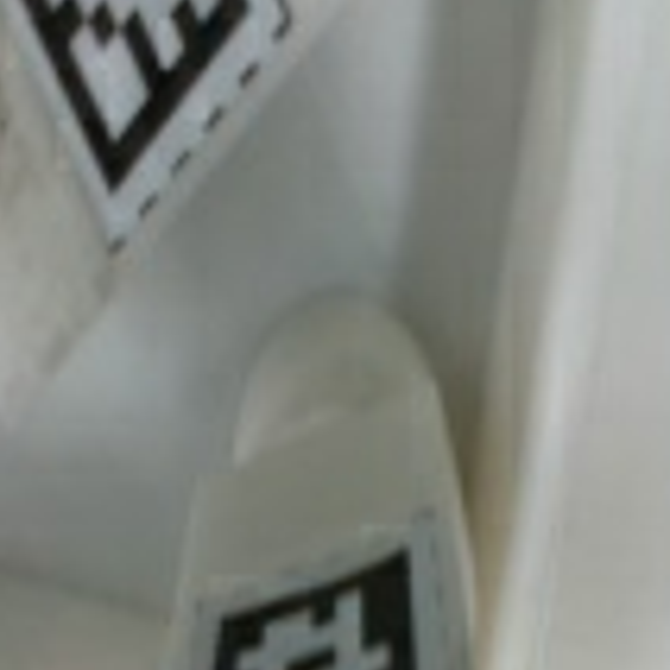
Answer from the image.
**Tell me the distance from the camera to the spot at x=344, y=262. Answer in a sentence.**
The distance between the lens and the spot at x=344, y=262 is 14.8 cm.

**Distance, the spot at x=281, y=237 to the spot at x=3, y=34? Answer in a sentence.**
The spot at x=3, y=34 lies at a distance from the spot at x=281, y=237 of about 4.8 cm.

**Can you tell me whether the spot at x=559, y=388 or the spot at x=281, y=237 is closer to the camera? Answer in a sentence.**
Comparing the spot at x=559, y=388 with the spot at x=281, y=237, the nearer to the camera is the spot at x=559, y=388.

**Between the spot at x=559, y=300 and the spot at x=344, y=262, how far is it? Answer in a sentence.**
A string stretched from the spot at x=344, y=262 to the spot at x=559, y=300 would measure 3.6 cm.

